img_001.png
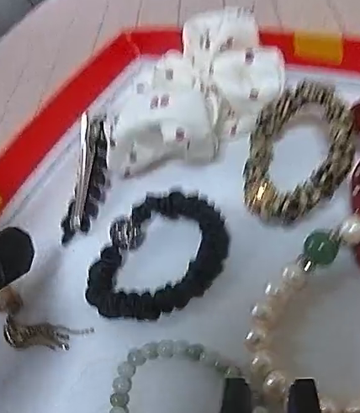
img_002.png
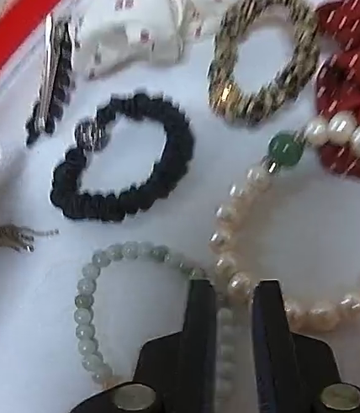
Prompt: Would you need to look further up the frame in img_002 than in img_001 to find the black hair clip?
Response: yes

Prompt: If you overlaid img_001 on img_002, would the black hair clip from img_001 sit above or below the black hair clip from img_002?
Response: below

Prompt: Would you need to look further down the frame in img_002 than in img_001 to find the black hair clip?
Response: no

